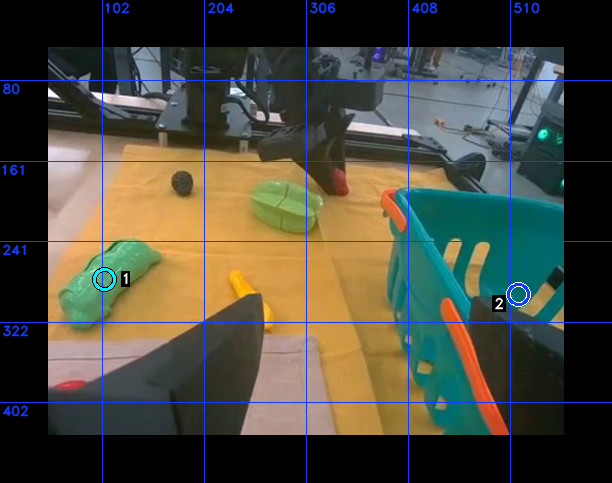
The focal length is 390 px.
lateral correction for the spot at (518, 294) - Right
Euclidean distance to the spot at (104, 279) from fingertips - 221 millimeters
